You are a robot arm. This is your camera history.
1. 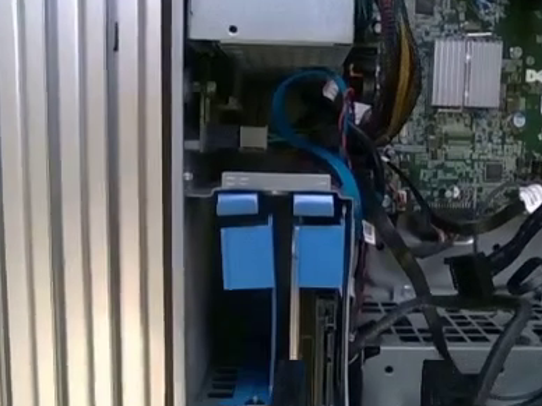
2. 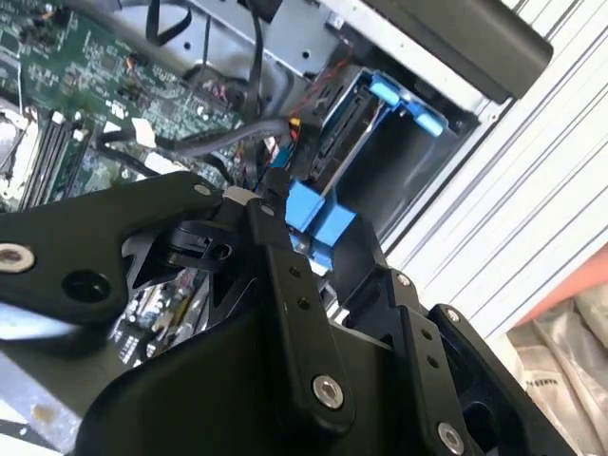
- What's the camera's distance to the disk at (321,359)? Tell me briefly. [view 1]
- Depth: 9.4 inches.
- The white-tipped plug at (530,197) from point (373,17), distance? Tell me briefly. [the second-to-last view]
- My estimate is 6.1 inches.
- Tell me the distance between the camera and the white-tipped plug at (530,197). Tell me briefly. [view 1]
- 13.8 inches, roughly.
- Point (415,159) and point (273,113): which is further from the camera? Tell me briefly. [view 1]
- Point (415,159) sits farther back.
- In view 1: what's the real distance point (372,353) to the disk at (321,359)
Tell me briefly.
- That's roughly 2.5 inches.
